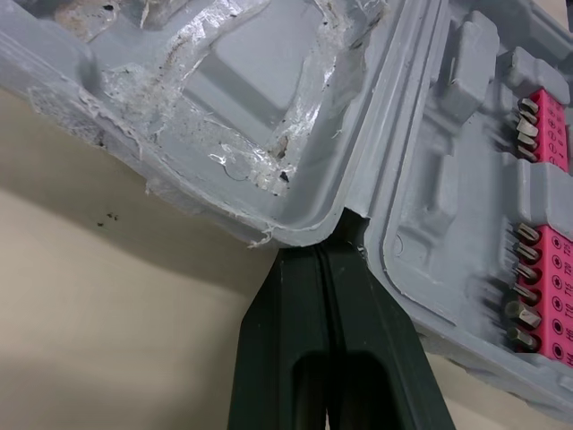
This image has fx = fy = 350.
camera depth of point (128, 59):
9.3 centimetres.
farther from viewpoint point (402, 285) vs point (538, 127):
Point (538, 127).
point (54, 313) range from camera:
8.2 centimetres.
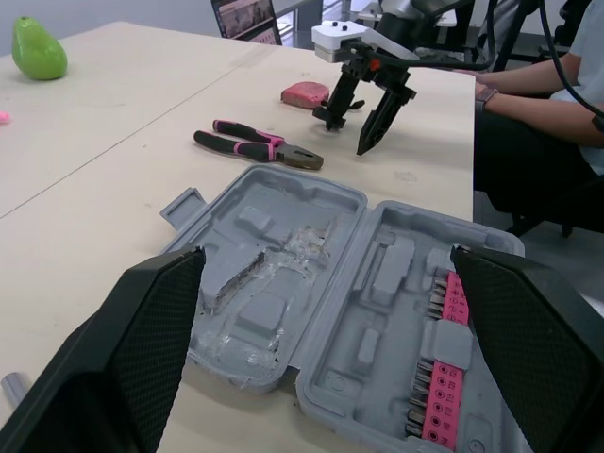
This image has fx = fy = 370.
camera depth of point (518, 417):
7.4 centimetres.
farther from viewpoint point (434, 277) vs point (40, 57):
Point (40, 57).
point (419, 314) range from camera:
24.9 centimetres.
